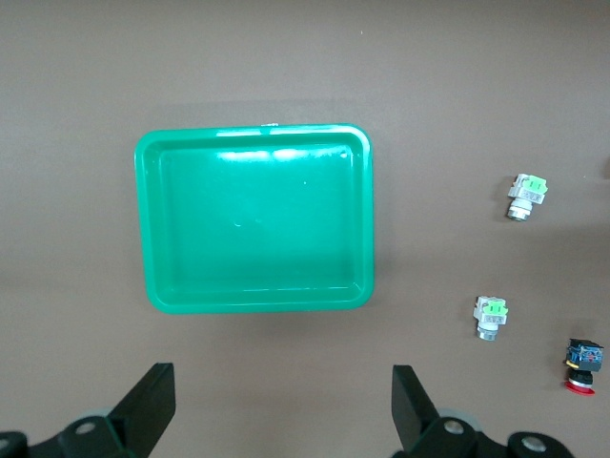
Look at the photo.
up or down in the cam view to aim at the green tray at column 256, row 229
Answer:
Up
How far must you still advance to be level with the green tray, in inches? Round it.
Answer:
16 inches
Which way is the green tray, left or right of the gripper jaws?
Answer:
Left
